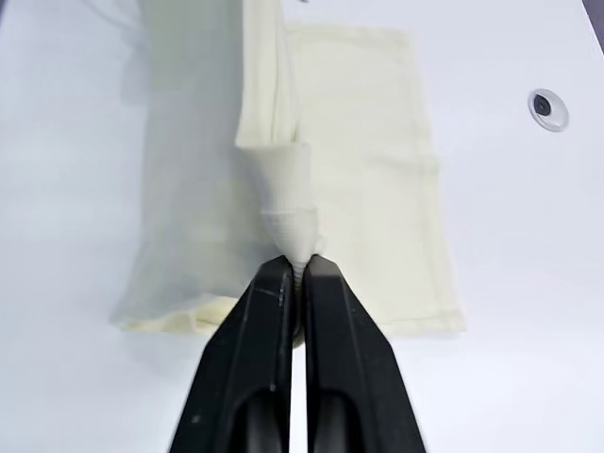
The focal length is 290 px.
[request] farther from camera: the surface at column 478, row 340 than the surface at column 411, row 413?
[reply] yes
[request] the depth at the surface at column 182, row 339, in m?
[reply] About 0.204 m from the camera.
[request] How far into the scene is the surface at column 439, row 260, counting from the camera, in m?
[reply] I'd say 0.265 m.
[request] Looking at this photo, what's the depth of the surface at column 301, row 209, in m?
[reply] Estimated at 0.084 m.
